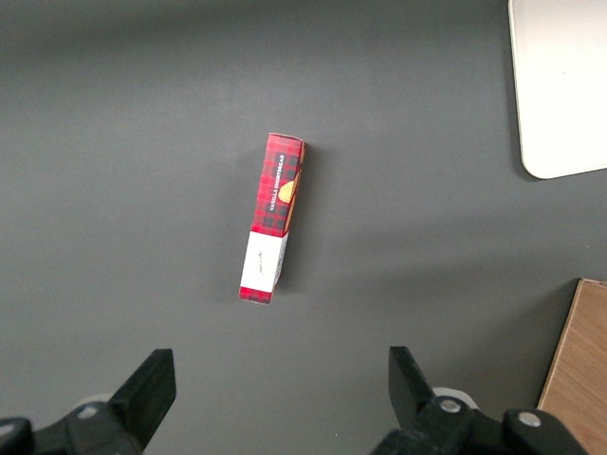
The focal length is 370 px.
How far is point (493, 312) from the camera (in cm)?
55.7
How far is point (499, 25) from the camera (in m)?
0.480
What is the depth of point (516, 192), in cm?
52.0
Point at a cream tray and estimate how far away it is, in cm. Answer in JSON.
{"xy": [564, 85], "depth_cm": 48.8}
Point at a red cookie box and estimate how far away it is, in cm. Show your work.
Position in the image: (273, 216)
Endpoints: (256, 301), (288, 136)
Size in pixels = sqrt((288 - 256)^2 + (301 - 136)^2) = 168 px
Real size: about 21.1 cm
Distance from the camera = focal length * real size / size in pixels = 370 * 21.1 / 168 = 46.5 cm
